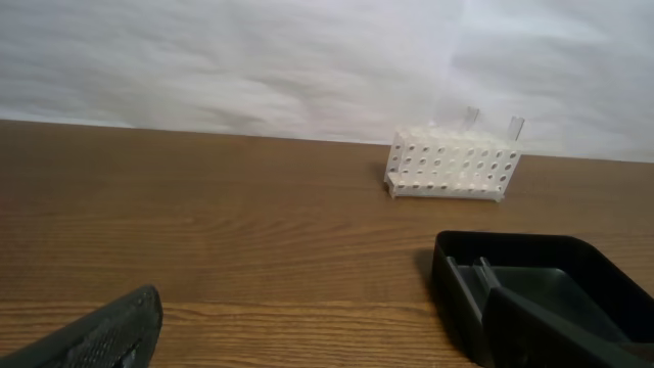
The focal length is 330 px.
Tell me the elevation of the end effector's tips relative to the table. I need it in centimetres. around 17.0 cm
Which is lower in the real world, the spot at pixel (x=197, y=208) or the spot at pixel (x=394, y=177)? the spot at pixel (x=197, y=208)
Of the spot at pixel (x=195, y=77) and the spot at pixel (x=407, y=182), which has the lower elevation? the spot at pixel (x=407, y=182)
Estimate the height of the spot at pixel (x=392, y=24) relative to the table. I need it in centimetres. around 21.5 cm
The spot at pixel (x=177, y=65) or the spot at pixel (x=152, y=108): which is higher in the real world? the spot at pixel (x=177, y=65)
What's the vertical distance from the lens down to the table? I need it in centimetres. around 25.0 cm
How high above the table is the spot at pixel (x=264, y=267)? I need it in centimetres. around 0.0 cm
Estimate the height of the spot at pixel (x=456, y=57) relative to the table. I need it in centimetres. around 17.5 cm
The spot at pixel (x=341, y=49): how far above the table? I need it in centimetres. around 16.7 cm
